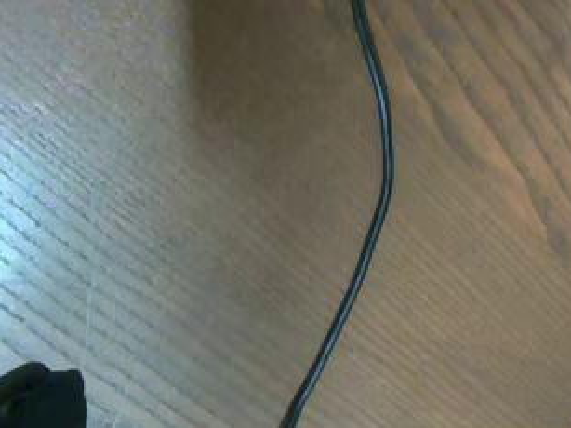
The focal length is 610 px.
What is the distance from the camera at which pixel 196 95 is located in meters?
0.237

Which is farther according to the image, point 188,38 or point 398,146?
point 398,146

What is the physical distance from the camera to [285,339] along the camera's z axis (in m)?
0.272

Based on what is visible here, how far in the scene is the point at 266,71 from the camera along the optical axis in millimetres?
241

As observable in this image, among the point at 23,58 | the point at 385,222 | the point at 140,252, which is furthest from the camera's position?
the point at 385,222

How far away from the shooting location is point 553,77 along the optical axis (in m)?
0.272

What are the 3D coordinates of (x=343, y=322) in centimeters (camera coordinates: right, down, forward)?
(2.7, 4.9, 27.7)

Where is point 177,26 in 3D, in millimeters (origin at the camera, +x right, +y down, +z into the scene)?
(-40, -70, 230)

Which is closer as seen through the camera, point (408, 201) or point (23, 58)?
point (23, 58)

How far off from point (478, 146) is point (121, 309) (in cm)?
17.0

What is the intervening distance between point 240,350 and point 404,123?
12.2 cm

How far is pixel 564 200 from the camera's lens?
29.1 centimetres

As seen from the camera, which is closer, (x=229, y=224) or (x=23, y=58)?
(x=23, y=58)

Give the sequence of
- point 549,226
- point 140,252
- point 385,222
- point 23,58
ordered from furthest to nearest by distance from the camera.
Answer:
point 549,226
point 385,222
point 140,252
point 23,58

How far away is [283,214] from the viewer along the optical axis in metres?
0.258

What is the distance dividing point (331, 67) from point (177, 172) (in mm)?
75

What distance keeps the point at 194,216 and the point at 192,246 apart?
0.012 meters

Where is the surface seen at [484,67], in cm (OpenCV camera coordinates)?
(9.0, -6.6, 26.3)

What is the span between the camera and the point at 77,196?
0.237m

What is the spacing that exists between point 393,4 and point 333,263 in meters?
0.114

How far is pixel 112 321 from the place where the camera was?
0.826 feet

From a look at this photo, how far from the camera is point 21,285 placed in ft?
0.788

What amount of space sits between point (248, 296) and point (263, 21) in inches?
4.49
